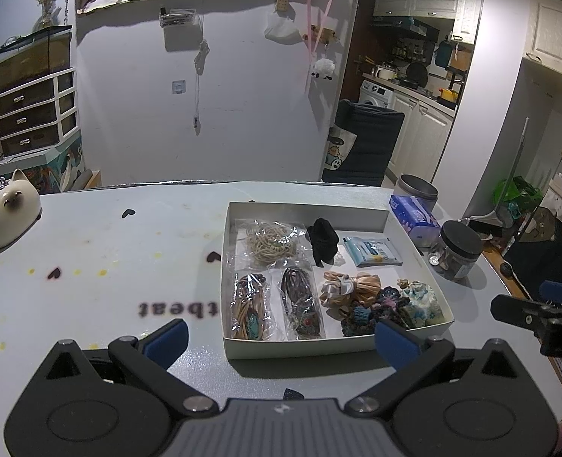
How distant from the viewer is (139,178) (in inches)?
46.94

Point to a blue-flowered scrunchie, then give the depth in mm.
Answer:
(422, 301), 344 mm

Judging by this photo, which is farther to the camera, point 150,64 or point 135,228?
point 150,64

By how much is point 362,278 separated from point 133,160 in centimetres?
114.7

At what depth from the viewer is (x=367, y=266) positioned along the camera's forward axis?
46.9 cm

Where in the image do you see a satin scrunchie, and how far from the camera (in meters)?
(348,288), 0.374 meters

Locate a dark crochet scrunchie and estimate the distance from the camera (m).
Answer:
[373,309], 0.329 m

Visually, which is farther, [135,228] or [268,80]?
[268,80]

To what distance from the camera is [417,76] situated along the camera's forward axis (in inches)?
94.05

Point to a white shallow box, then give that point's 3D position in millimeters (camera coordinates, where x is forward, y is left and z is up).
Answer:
[301,347], at (297, -23, -133)

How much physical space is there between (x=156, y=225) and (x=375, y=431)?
1.686 feet

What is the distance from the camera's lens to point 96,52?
2.601ft

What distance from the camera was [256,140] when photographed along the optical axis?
47.46 inches

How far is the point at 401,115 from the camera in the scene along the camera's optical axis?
127.9cm

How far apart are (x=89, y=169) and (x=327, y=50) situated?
115.5 cm

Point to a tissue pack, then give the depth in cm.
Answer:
(414,214), 52.4 cm

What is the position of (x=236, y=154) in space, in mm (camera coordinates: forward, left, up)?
(1227, 197, 334)

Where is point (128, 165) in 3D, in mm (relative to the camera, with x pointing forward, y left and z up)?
(1142, 696, 306)

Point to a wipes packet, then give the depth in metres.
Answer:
[373, 251], 0.491 metres

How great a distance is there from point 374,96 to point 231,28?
7.147ft

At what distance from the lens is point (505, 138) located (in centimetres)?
125.5

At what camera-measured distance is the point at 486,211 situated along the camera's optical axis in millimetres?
1583

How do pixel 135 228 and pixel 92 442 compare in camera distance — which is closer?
pixel 92 442
